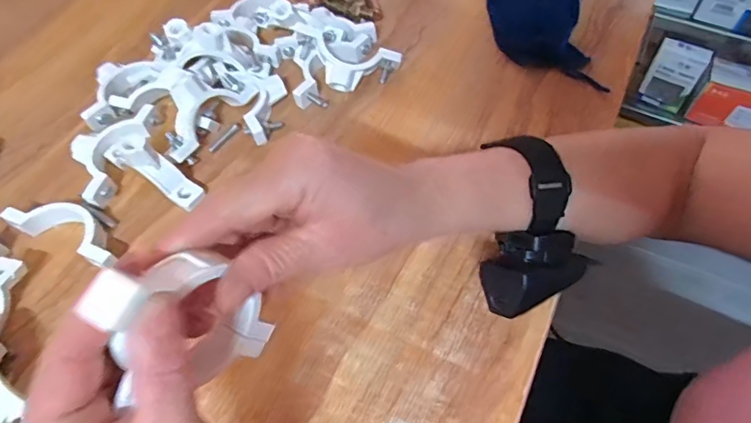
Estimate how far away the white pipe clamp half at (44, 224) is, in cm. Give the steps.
Edge pixels: (3, 209), (116, 260)
Physical span ≈ 8.4 cm
Apparent span = sqrt((116 - 3)^2 + (260 - 209)^2) = 124 px
Focal length ≈ 500 px
Depth = focal length * physical span / apparent span = 500 * 8.4 / 124 = 33.9 cm
